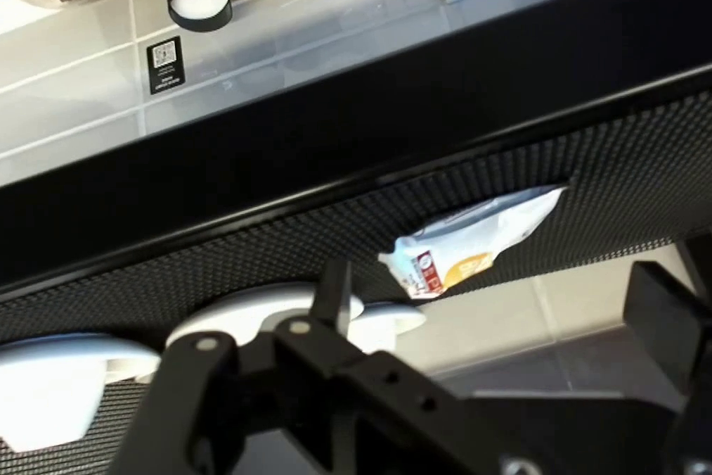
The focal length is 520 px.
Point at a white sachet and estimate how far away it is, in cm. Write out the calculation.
Pixel: (481, 240)
Edges: (393, 277), (555, 206)
Apparent span = √((555 − 393)² + (277 − 206)²) = 177 px
Actual span ≈ 8.1 cm
Depth = focal length × actual span ÷ apparent span = 520 × 8.1 ÷ 177 = 23.8 cm
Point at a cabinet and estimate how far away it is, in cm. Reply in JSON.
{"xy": [358, 119], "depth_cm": 19.5}
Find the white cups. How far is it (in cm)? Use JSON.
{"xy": [51, 404], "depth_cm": 28.3}
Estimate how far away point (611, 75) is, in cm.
17.9
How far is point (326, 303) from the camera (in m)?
0.129
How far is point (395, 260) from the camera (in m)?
0.228
